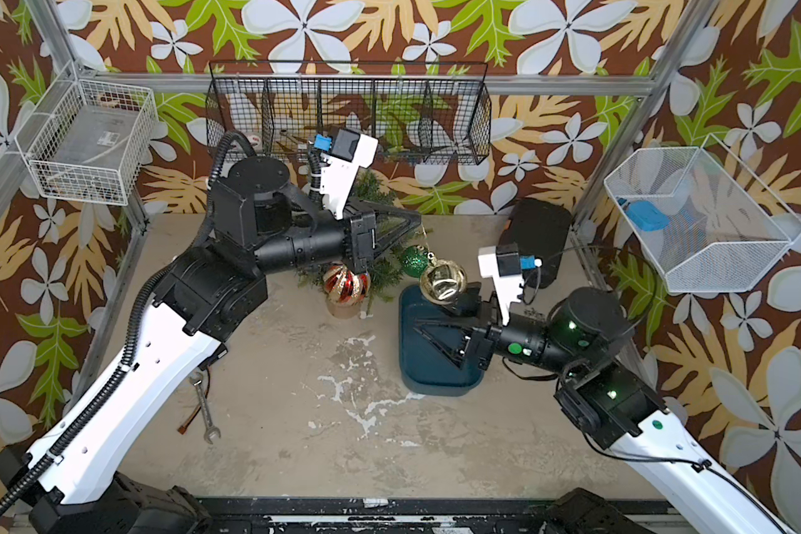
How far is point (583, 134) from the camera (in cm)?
107.5
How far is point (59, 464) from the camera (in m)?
0.386
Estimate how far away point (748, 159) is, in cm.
74.8
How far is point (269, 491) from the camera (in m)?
0.817
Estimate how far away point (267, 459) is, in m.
0.848
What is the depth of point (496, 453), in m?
0.858
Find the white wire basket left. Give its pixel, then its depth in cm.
(91, 141), 87.4 cm
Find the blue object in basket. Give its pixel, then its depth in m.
(646, 213), 0.880 m
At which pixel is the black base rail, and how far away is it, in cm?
(385, 532), 77.4 cm
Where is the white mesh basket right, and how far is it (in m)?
(723, 232), 0.801 m
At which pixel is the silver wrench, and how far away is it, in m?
(196, 379), 0.941 m
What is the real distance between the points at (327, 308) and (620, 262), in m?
0.717
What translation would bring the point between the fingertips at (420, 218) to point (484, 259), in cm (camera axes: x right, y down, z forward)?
7.9, 4.7, 1.8
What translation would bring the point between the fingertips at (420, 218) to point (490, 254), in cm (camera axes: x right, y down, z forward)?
8.5, 4.1, 1.4
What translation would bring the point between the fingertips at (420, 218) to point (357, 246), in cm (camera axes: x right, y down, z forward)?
-7.5, 3.5, -6.1
